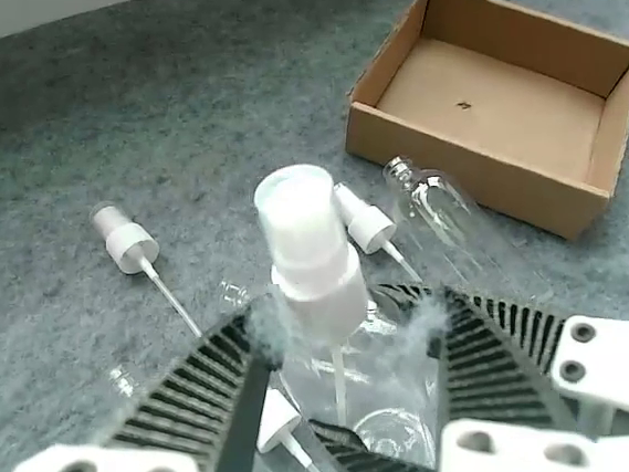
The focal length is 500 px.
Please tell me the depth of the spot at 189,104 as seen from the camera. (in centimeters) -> I'd say 35 cm.
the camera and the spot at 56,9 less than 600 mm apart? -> yes
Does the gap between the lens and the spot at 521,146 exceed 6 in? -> yes
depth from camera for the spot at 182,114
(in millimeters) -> Approximately 341 mm.
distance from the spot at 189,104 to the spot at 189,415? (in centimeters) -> It comes to 29 cm.
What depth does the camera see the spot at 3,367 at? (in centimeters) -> 24 cm or so.
